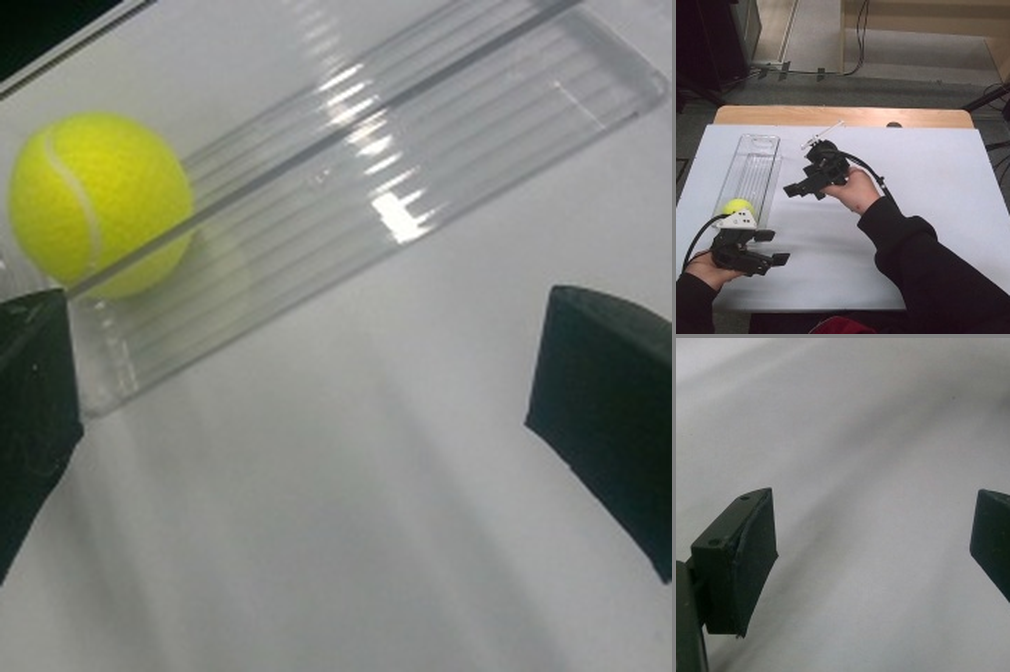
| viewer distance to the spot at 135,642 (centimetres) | 19.8 |
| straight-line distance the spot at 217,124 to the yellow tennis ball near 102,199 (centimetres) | 9.9 |
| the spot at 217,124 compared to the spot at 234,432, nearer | spot at 234,432 |
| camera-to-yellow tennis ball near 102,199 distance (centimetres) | 19.5 |
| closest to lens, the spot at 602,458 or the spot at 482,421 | spot at 602,458 |
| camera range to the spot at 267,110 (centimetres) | 27.1 |
